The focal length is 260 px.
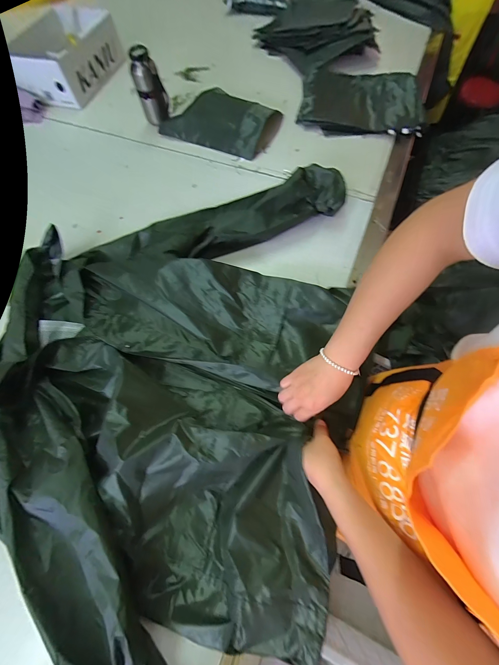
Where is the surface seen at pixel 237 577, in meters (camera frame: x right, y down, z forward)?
(-0.016, 0.331, 0.350)

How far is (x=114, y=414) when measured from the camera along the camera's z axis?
1.336 feet

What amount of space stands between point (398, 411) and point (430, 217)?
0.238 meters

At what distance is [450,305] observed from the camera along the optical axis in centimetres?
100.7

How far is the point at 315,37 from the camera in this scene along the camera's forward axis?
3.152 ft

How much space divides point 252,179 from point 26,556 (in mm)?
877

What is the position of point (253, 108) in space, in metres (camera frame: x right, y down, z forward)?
(0.011, -0.647, 0.748)

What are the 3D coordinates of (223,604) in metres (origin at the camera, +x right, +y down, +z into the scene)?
(-0.036, 0.371, 0.352)

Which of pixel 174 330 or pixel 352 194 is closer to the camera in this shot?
pixel 174 330

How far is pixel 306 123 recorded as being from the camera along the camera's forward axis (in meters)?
0.771

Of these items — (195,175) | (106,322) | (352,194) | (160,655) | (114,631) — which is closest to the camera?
(114,631)

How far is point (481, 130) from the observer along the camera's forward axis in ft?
3.596

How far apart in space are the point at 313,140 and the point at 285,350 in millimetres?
685

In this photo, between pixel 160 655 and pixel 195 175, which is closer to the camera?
pixel 160 655

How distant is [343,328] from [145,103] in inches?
35.50

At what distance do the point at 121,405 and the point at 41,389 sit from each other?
0.564 ft

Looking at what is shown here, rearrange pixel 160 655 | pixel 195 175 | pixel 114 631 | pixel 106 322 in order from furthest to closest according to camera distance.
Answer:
1. pixel 195 175
2. pixel 106 322
3. pixel 160 655
4. pixel 114 631

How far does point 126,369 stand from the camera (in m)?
0.444

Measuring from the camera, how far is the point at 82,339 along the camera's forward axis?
51.6cm

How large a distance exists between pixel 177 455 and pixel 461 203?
0.469 m

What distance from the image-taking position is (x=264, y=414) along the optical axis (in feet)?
1.467

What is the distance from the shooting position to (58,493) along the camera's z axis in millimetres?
360
